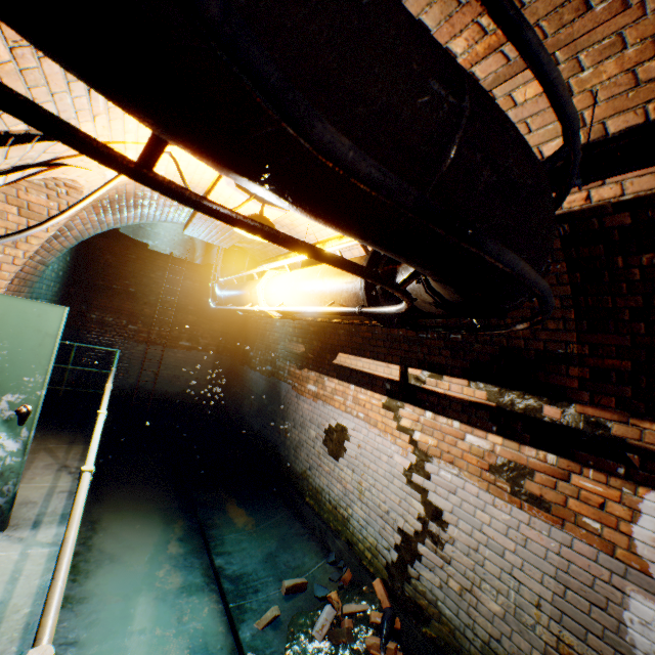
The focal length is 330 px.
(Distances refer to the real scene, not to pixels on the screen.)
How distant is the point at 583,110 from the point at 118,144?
319 cm

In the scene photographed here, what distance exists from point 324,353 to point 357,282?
3677 millimetres

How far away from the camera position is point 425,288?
1.50 metres

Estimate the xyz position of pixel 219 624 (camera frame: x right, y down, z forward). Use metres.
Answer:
(-1.21, 3.33, 3.67)

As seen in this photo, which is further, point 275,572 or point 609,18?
point 275,572

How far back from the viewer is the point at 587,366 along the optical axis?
2457 mm

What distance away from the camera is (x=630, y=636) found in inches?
84.0

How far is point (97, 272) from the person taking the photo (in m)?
8.88

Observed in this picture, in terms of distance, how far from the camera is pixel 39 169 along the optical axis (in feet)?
7.24

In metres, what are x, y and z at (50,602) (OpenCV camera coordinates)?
(-0.93, 0.92, 1.10)

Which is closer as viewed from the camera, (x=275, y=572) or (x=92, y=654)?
(x=92, y=654)

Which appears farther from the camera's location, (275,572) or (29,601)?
(275,572)

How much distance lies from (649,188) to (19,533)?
5437mm

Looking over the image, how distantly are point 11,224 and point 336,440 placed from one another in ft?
15.3

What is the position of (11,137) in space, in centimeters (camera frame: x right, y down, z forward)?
(-188, -113, 195)

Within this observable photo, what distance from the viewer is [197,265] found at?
1020 cm

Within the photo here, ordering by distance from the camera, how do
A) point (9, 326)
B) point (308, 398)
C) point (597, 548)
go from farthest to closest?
1. point (308, 398)
2. point (9, 326)
3. point (597, 548)

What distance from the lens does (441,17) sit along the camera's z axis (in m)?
1.40

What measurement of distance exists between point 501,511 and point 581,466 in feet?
2.70

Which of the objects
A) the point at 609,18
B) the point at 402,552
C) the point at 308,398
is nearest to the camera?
the point at 609,18

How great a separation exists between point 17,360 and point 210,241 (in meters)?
3.62

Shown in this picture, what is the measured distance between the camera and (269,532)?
5137 millimetres

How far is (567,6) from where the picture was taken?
1.26 m
